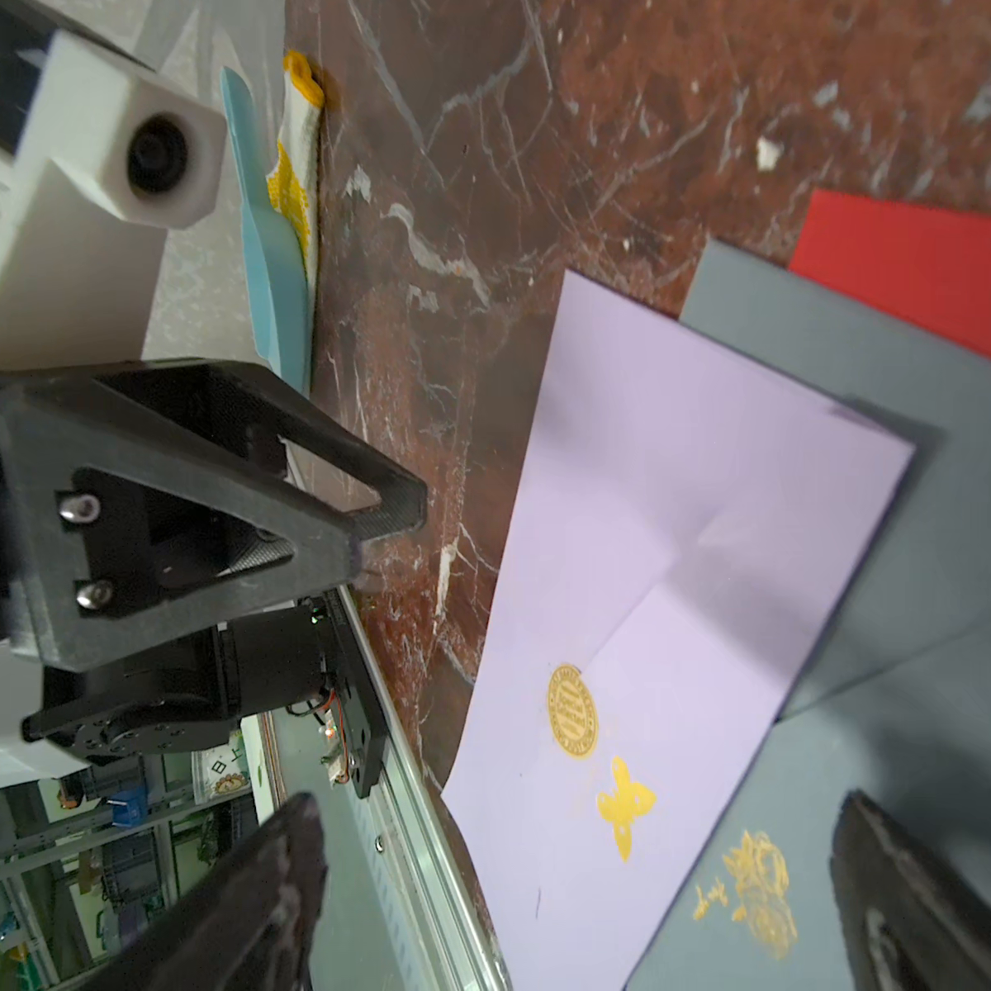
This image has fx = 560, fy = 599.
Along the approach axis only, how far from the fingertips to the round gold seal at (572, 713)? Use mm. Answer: 65 millimetres
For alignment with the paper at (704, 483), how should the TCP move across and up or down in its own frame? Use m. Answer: Right 0.029 metres / up 0.035 metres
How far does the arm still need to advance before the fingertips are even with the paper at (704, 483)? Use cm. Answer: 5.2 centimetres
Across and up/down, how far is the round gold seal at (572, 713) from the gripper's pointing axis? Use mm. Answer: Left 2 millimetres / down 46 millimetres
